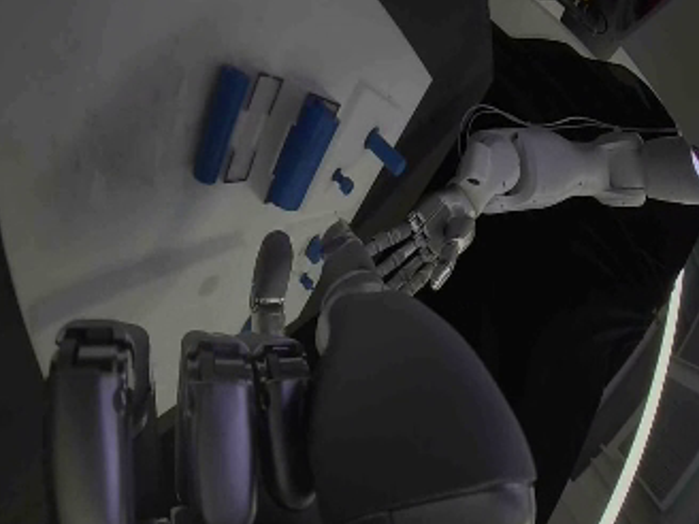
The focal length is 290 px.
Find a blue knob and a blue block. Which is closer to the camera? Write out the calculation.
Blue knob: pixel (393, 160), depth ≈ 25.5 cm
Blue block: pixel (233, 86), depth ≈ 11.8 cm
Depths: 11.8 < 25.5
Closer: blue block
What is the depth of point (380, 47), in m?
0.19
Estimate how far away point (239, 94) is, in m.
0.12
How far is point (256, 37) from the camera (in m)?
0.12
